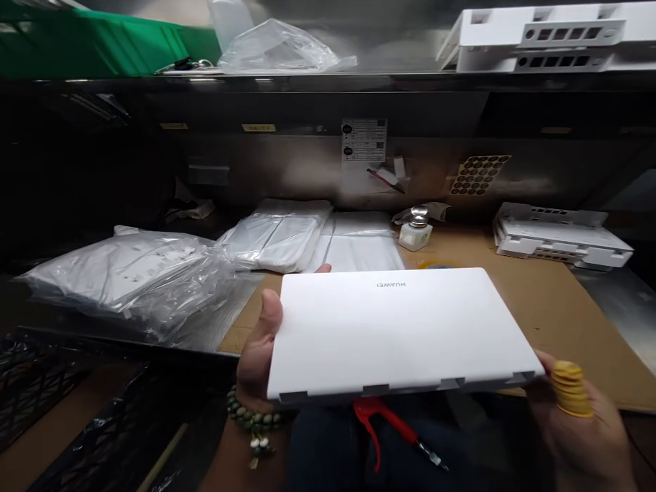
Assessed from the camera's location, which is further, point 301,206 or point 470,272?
point 301,206

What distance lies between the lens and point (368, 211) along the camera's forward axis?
0.649 m

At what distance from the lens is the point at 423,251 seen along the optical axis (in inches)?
20.03

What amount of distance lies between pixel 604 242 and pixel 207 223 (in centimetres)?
105.9

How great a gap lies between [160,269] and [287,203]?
0.402 m

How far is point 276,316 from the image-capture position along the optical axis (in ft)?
0.663

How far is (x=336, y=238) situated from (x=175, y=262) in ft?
1.058

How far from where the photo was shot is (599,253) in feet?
1.281

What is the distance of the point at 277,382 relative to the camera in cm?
17.4

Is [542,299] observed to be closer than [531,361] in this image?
No

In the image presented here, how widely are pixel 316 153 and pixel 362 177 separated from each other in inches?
6.32

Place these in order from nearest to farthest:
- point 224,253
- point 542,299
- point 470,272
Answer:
point 470,272, point 224,253, point 542,299

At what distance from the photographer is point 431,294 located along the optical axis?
0.218m

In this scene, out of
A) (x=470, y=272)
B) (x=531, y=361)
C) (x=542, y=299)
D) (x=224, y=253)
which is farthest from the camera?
(x=542, y=299)

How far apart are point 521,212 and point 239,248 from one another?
688 millimetres

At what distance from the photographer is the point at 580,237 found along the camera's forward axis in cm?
41.1

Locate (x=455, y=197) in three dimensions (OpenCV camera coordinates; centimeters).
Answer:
(33.6, -17.2, 55.1)

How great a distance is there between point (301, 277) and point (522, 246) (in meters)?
0.501

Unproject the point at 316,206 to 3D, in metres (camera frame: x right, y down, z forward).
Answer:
(-0.030, -0.151, 0.661)

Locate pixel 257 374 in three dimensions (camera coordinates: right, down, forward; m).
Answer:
(-0.058, 0.142, 0.192)

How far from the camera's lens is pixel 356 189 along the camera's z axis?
2.095ft

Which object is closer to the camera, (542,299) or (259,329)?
(259,329)

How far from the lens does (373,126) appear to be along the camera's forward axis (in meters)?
0.454
